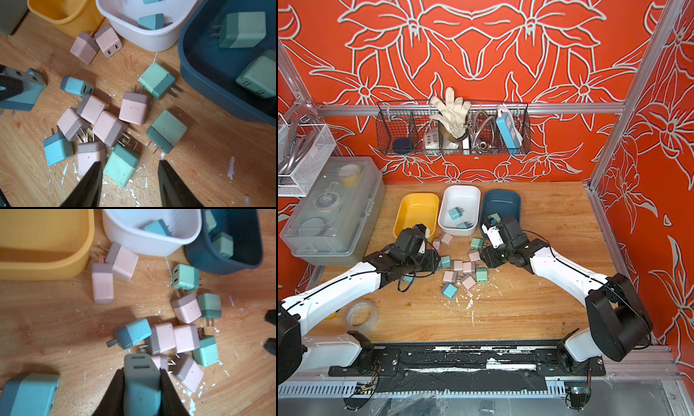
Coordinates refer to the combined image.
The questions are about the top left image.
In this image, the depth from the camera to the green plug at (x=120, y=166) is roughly 17.1 cm.
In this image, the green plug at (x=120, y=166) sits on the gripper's left.
